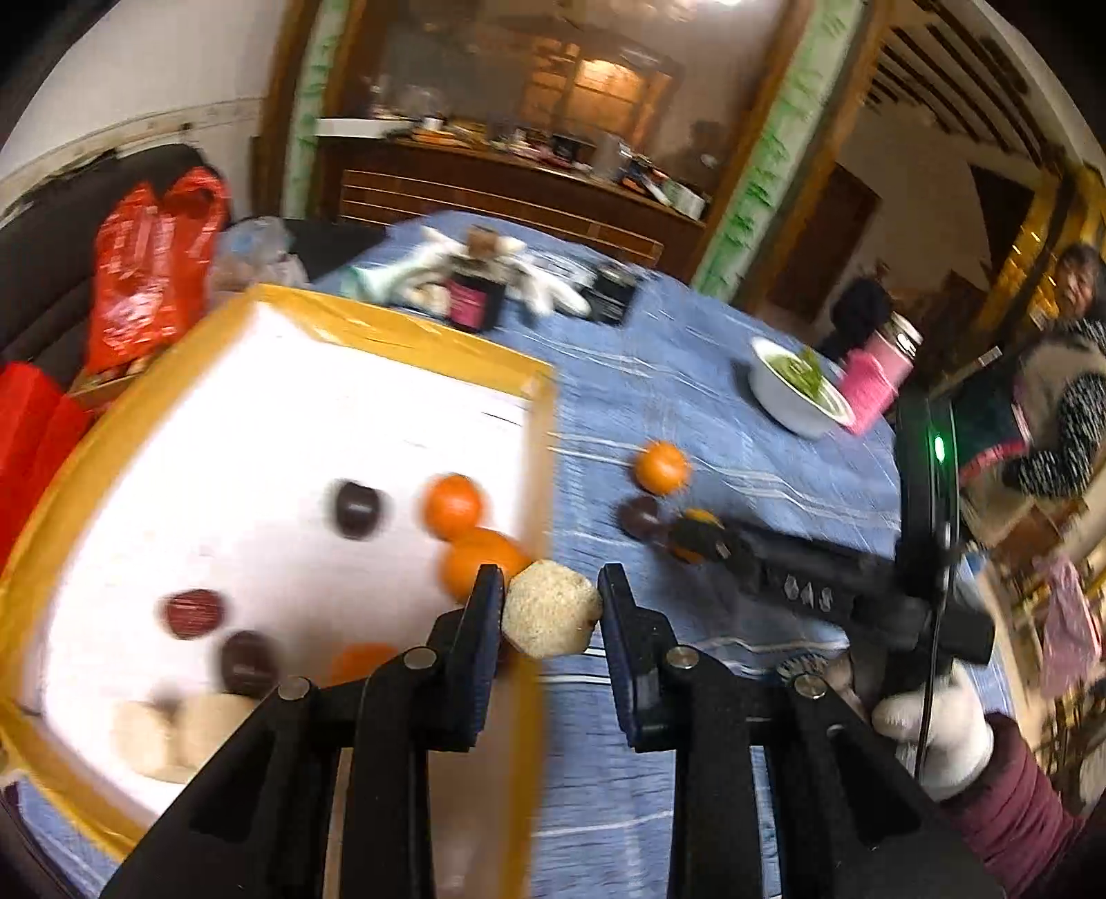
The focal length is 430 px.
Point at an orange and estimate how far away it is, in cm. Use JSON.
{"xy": [477, 548], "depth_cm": 17.9}
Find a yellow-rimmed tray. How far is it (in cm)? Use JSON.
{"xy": [205, 478], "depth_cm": 17.2}
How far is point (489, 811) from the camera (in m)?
0.12
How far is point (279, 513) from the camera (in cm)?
18.1
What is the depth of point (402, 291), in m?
0.34
